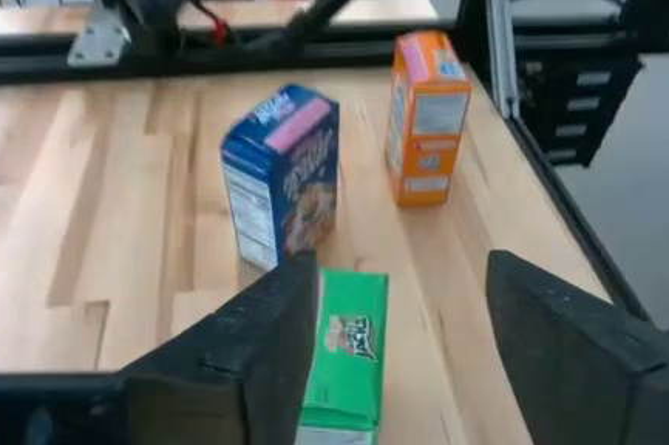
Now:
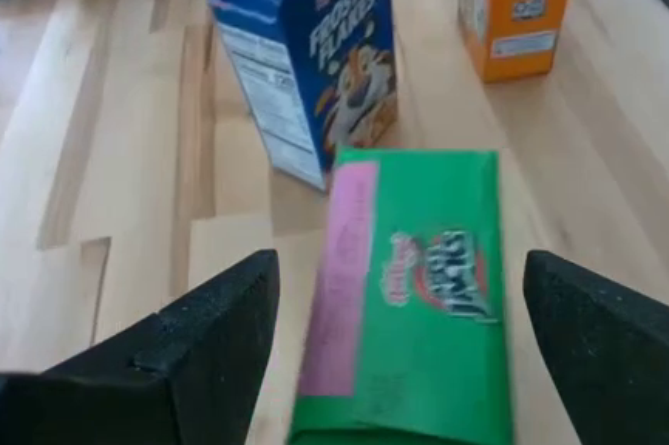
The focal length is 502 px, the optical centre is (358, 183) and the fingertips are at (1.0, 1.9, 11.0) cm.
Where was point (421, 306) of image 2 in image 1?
[342, 352]
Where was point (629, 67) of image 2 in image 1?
[498, 204]
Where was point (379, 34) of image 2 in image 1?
[327, 175]
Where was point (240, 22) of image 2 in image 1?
[240, 167]
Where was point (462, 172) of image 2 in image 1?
[369, 285]
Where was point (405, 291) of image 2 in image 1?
[335, 344]
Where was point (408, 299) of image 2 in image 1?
[336, 348]
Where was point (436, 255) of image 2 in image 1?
[351, 328]
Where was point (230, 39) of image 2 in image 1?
[231, 174]
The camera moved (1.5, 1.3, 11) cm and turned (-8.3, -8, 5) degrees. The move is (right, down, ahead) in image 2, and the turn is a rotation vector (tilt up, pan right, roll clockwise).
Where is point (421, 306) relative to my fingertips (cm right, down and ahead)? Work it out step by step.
In image 1: (342, 352)
Lens distortion: small
Corrected for the turn = (342, 352) rotated by (8.3, 8, -5) degrees = (423, 273)
Disparity in y = 273 - 306 = -33 px
Pixels from centre = 273 - 183 = 90 px
Depth = (focal length * move down - pixels from centre * move ahead) / disparity = (502 * 1.3 - 90 * 11) / (-33) = (652.6 - 990) / (-33) = -337.4 / (-33) = 10.2 cm
Right of the camera = (x - centre x) * depth / focal length = (421 - 358) * 10.2 / 502 = 1.3 cm
Down from the camera = (y - centre y) * depth / focal length = (306 - 183) * 10.2 / 502 = 2.5 cm
From the fingertips = (right, down, depth) - fingertips = (1.3, 2.5, 10.2) - (1.0, 1.9, 11.0) = (0.3, 0.6, -0.8) cm
Would the fingertips close on that exact spot? yes
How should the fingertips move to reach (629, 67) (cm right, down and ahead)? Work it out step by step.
In image 1: (498, 204)
Lens distortion: small
Corrected for the turn = (498, 204) rotated by (8.3, 8, -5) degrees = (576, 114)
Disparity in x = 576 - 629 = -53 px
Pixels from centre = 576 - 358 = 218 px
Depth = (focal length * move right - pixels from centre * move ahead) / disparity = (502 * 1.5 - 218 * 11) / (-53) = (753 - 2398) / (-53) = -1645 / (-53) = 31.0 cm
Right of the camera ~ 16.9 cm
Down from the camera ~ -7.3 cm
From the fingertips = (right, down, depth) - fingertips = (16.9, -7.3, 31.0) - (1.0, 1.9, 11.0) = (15.9, -9.2, 20.0) cm
Would the fingertips close on that exact spot? no
